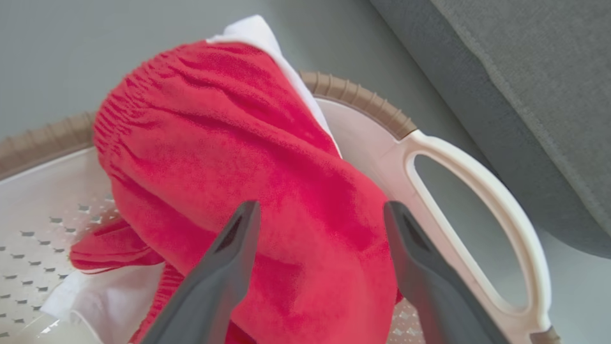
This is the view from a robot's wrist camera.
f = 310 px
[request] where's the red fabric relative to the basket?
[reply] The red fabric is in the basket, with its upper end draped over the rim.
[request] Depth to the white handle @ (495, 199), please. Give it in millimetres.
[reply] Roughly 133 millimeters.
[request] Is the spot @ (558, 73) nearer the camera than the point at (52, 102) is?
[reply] Yes.
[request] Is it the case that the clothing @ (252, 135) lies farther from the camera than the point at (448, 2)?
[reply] No.
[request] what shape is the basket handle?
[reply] It's a curved loop with an elongated opening in the middle.
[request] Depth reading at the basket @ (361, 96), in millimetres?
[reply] Roughly 159 millimeters.
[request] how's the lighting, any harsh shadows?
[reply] The lighting is soft and fairly even, with no harsh shadows.
